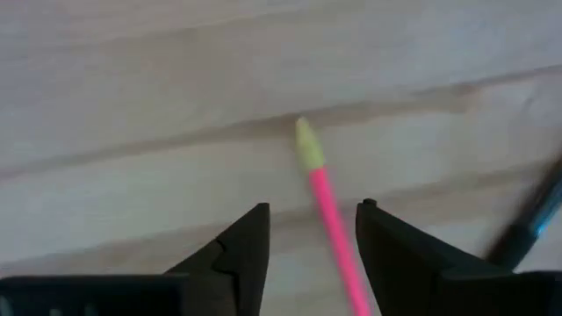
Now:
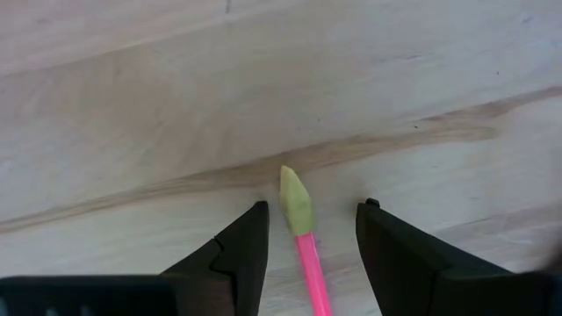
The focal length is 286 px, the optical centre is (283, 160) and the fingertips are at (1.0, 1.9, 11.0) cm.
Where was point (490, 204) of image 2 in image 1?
[460, 166]
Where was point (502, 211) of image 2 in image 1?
[471, 173]
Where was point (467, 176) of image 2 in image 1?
[442, 142]
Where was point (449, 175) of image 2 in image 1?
[428, 140]
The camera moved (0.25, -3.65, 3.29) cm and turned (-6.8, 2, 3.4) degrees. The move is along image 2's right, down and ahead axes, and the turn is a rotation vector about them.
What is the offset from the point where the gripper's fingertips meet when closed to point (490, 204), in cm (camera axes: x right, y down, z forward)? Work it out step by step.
Match in image 1: (460, 166)
Lens distortion: small
Corrected for the turn = (460, 166) rotated by (6.8, -2, -3.4) degrees = (447, 122)
Disparity in y = 122 − 204 = -82 px
Pixels from centre = 122 − 160 = -38 px
Depth = (focal length × move down − pixels from centre × move ahead) / disparity = (286 × (-3.65) − (-38) × 3.29) / (-82) = (-1043.9 − (-125.02)) / (-82) = -918.88 / (-82) = 11.2 cm
Right of the camera = (x − centre x) × depth / focal length = (490 − 283) × 11.2 / 286 = 8.1 cm
Down from the camera = (y − centre y) × depth / focal length = (204 − 160) × 11.2 / 286 = 1.7 cm
From the fingertips = (right, down, depth) − fingertips = (8.1, 1.7, 11.2) − (1.0, 1.9, 11.0) = (7.1, -0.2, 0.2) cm
If I closed now, would that point be between the fingertips? no
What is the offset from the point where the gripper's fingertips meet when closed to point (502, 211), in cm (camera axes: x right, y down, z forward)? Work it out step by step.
Match in image 1: (471, 173)
Lens distortion: small
Corrected for the turn = (471, 173) rotated by (6.8, -2, -3.4) degrees = (457, 128)
Disparity in y = 128 − 211 = -83 px
Pixels from centre = 128 − 160 = -32 px
Depth = (focal length × move down − pixels from centre × move ahead) / disparity = (286 × (-3.65) − (-32) × 3.29) / (-83) = (-1043.9 − (-105.28)) / (-83) = -938.62 / (-83) = 11.3 cm
Right of the camera = (x − centre x) × depth / focal length = (502 − 283) × 11.3 / 286 = 8.7 cm
Down from the camera = (y − centre y) × depth / focal length = (211 − 160) × 11.3 / 286 = 2.0 cm
From the fingertips = (right, down, depth) − fingertips = (8.7, 2.0, 11.3) − (1.0, 1.9, 11.0) = (7.7, 0.1, 0.3) cm
If I closed now, would that point be between the fingertips? no
